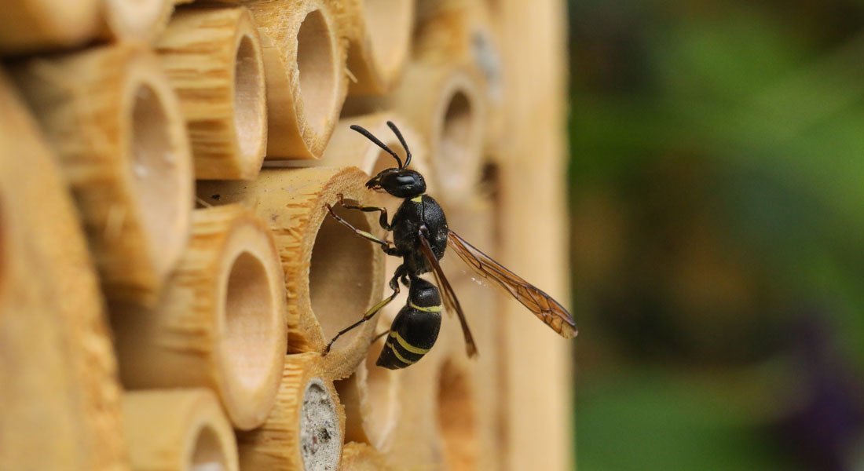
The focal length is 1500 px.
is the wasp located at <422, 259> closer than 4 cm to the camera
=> no
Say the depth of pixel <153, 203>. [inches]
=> Estimated at 2.5 in.
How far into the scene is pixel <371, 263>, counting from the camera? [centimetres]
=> About 8.1 cm.
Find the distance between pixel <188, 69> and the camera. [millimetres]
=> I'd estimate 68 mm.
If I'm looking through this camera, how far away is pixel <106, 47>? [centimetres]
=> I'd say 6.1 cm.
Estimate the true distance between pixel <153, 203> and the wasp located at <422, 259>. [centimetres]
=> Roughly 2.8 cm.
